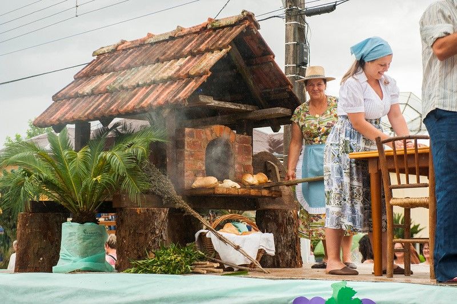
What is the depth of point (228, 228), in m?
10.99
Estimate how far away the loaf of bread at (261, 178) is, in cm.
1233.5
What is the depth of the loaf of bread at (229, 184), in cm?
1136.6
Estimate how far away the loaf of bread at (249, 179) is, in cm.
1210.7
